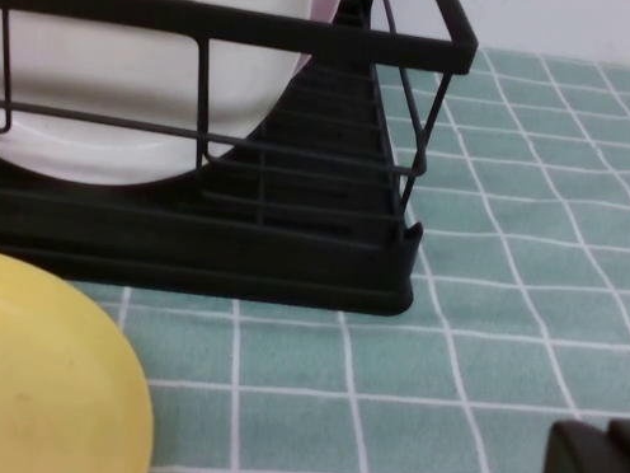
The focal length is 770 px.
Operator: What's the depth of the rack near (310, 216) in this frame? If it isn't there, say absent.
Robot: About 363 millimetres
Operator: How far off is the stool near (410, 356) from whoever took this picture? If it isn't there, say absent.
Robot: absent
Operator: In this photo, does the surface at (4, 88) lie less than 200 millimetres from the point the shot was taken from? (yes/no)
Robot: No
